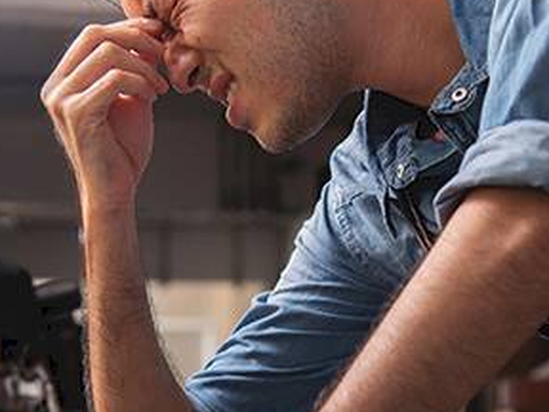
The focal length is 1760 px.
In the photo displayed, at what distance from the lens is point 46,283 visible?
2946 millimetres

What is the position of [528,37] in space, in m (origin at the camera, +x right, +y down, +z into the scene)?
(0.15, -0.10, 1.05)

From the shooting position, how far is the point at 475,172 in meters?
1.01

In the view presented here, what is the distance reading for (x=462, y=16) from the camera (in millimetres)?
1362

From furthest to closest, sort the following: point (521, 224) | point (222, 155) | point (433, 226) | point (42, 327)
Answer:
point (222, 155)
point (42, 327)
point (433, 226)
point (521, 224)

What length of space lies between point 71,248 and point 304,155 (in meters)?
1.27

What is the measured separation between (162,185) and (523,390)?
11.0ft

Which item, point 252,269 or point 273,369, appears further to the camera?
point 252,269

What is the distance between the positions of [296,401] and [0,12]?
4263mm

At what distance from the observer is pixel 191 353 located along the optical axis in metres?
10.2

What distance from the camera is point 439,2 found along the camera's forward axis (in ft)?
4.74

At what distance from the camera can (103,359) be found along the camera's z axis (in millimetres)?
1485

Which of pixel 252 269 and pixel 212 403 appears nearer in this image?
pixel 212 403

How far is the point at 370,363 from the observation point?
3.35ft

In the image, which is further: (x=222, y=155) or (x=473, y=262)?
(x=222, y=155)

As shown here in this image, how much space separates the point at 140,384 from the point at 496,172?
0.56 metres

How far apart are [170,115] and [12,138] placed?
0.88m

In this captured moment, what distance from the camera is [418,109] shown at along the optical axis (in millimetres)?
1470

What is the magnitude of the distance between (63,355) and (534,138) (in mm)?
1884

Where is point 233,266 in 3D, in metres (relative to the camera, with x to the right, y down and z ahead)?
(-0.21, 0.31, 9.04)

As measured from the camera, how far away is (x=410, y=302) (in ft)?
3.34

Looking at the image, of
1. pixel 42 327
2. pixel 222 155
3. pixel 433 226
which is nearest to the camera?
pixel 433 226

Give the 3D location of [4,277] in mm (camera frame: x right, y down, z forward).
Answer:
(-417, 111, 2704)
